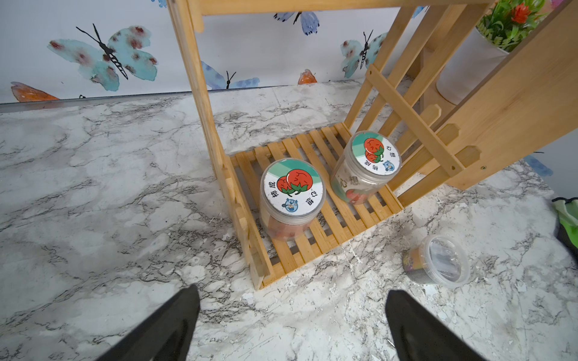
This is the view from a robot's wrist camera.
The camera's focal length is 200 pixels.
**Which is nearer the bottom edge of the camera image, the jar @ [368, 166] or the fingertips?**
The fingertips.

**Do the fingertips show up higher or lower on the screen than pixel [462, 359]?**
Higher.

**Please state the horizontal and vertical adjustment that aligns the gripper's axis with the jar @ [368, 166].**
108 millimetres right / 20 millimetres down.

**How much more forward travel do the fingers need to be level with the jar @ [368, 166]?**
About 203 millimetres.

